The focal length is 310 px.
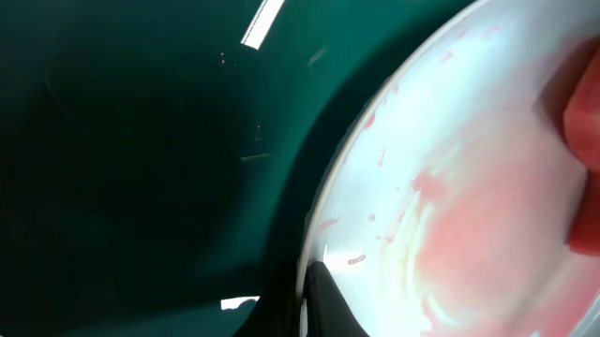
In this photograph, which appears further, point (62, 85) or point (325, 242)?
point (325, 242)

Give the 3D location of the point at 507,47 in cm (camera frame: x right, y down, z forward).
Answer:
(6.5, -3.8, 9.4)

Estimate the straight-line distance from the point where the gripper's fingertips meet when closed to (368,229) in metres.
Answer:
0.026

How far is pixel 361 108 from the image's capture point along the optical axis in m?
0.085

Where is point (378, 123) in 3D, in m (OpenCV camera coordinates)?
(0.022, -0.013, 0.087)

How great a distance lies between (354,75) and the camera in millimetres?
82

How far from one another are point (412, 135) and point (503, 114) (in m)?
0.036

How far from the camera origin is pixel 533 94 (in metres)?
0.103

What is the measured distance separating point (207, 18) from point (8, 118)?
0.161ft

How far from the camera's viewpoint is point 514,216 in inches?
4.48

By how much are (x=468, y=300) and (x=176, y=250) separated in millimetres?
108

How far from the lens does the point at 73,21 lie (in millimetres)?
65

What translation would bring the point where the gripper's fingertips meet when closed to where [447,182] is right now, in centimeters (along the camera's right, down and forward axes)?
(4.9, -3.0, 0.6)

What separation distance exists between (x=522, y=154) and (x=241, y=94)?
100 mm

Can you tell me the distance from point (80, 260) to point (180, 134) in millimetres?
42

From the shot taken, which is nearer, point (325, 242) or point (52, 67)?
point (52, 67)

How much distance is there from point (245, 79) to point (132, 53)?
1.04 inches

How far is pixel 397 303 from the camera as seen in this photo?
0.349 feet

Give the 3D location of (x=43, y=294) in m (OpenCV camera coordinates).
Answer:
(-0.066, 0.032, 0.077)

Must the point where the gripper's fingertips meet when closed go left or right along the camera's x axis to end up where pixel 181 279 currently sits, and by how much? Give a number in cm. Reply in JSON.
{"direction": "left", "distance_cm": 3.3}

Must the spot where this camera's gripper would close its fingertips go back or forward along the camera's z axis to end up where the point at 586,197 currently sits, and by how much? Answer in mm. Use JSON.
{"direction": "forward", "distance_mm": 29}

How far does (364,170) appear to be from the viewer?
0.089m

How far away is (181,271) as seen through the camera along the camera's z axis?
0.282ft

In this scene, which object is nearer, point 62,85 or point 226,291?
point 62,85

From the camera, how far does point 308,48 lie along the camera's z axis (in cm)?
7.9
